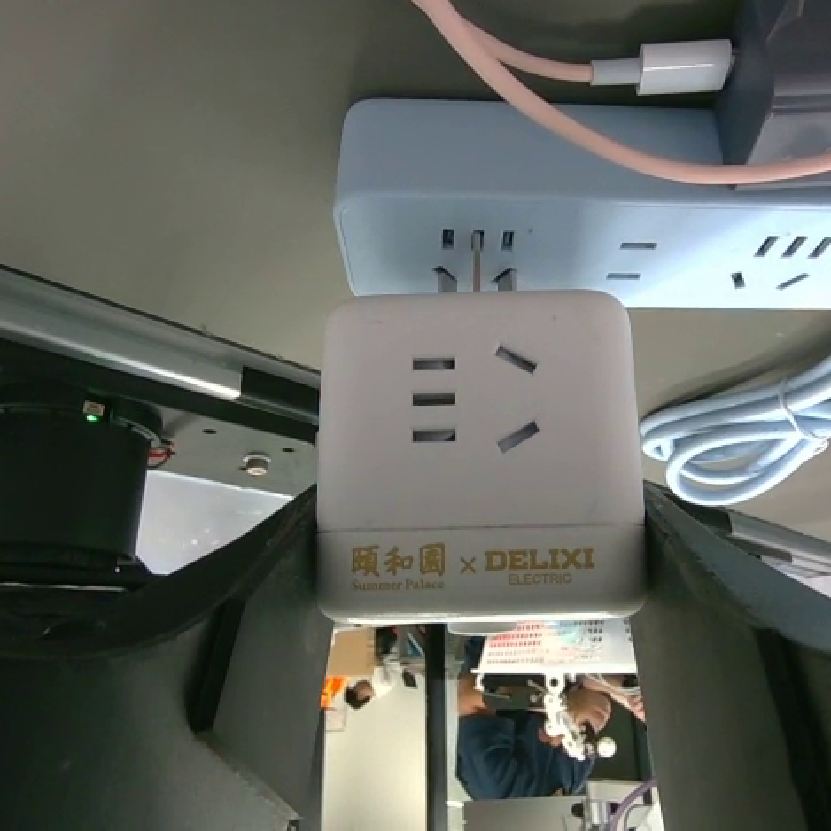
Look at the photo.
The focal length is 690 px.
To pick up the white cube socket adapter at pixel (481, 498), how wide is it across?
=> 5.5 cm
